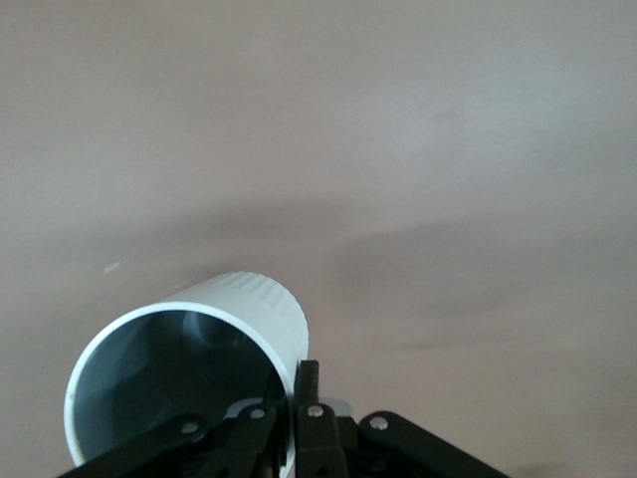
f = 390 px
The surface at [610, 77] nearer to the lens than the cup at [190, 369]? Nope
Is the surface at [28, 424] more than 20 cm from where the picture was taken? Yep
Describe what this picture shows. A black gripper has one finger inside the open end of a white, ridged cup, above a plain, shiny beige-grey surface.
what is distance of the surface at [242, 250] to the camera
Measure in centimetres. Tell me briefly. 33 cm or so.
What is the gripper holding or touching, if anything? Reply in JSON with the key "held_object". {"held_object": "white cup"}
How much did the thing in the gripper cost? The photo doesn't show its price, so I can't tell.
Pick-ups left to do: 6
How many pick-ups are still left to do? There are 6 pick-ups left to do.
